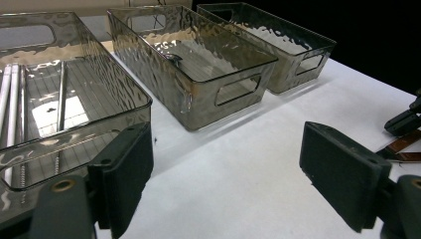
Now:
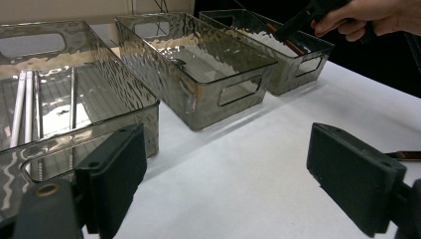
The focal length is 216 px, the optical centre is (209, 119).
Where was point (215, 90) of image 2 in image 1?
[212, 88]
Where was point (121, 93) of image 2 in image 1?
[113, 90]
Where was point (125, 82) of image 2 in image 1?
[116, 79]
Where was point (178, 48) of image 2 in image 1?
[174, 42]
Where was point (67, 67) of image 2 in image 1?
[56, 61]
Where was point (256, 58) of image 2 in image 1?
[256, 54]
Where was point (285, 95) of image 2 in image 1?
[285, 93]
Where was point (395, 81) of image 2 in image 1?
[396, 79]
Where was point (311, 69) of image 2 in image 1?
[312, 67]
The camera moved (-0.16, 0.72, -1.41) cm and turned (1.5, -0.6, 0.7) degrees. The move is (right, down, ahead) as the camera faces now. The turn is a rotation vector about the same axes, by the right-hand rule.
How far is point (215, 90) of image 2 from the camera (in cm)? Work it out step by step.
Match in image 1: (212, 88)
Lens distortion: small
Corrected for the turn = (212, 88) rotated by (-1.5, 0.6, -0.7) degrees = (214, 94)
Shift in y = 94 - 90 = 4 px, too small to triangulate
Depth ~ 26.5 cm
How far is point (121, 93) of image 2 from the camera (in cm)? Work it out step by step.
Match in image 1: (113, 90)
Lens distortion: small
Corrected for the turn = (113, 90) rotated by (-1.5, 0.6, -0.7) degrees = (116, 97)
Shift in x = 116 - 121 = -5 px, too small to triangulate
Depth ~ 30.6 cm
